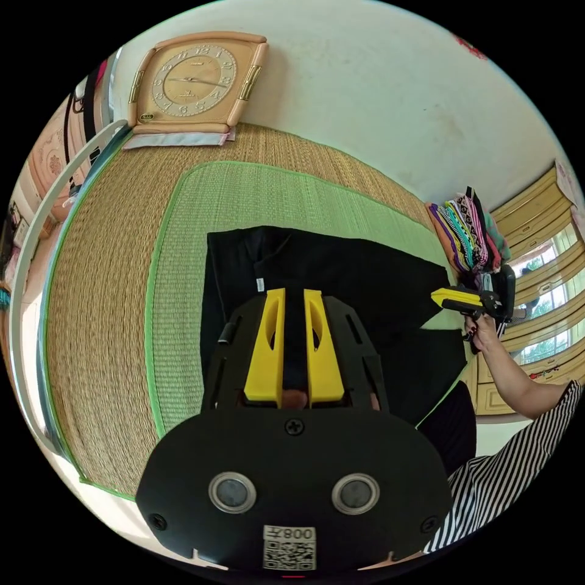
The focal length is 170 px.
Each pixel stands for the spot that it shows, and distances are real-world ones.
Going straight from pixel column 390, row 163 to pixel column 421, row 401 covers 96.8cm.
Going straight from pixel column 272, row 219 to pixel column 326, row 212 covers 15.3cm.
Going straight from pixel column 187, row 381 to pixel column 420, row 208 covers 120.3cm.
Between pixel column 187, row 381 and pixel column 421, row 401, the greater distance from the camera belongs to pixel column 421, row 401.
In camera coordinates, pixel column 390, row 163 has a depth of 59.0cm.
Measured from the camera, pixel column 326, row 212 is 39.4cm away.
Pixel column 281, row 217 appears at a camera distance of 33.7cm.
